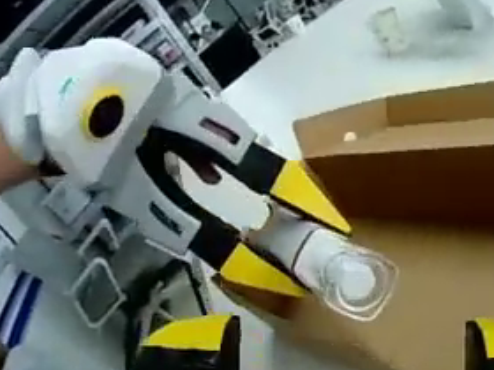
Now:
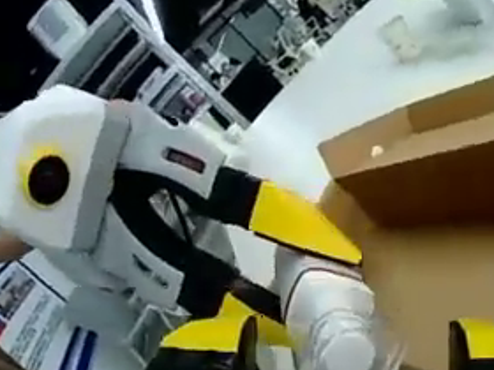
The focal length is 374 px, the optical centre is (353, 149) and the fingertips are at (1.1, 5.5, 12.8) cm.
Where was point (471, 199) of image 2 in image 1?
[441, 200]
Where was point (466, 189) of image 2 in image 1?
[437, 189]
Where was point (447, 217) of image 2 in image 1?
[413, 213]
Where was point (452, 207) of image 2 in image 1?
[421, 204]
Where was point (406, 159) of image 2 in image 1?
[381, 150]
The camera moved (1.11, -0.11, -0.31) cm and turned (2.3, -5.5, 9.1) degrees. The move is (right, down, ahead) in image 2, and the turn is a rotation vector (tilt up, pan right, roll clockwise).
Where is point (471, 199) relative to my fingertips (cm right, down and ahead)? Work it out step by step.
Match in image 1: (441, 200)
Lens distortion: too large to triangulate
Estimated depth ≈ 30.0 cm
Right of the camera ≈ 9.9 cm
Down from the camera ≈ 4.3 cm
Offset = (right, down, depth) - fingertips = (9.9, 4.3, 30.0) - (1.1, 5.5, 12.8) = (8.8, -1.2, 17.2) cm
Between the fingers? no
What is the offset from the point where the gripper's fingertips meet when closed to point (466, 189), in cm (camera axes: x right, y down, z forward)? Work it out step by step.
Match in image 1: (437, 189)
Lens distortion: too large to triangulate
Estimated depth ≈ 29.4 cm
Right of the camera ≈ 9.3 cm
Down from the camera ≈ 3.3 cm
Offset = (right, down, depth) - fingertips = (9.3, 3.3, 29.4) - (1.1, 5.5, 12.8) = (8.2, -2.2, 16.6) cm
Between the fingers? no
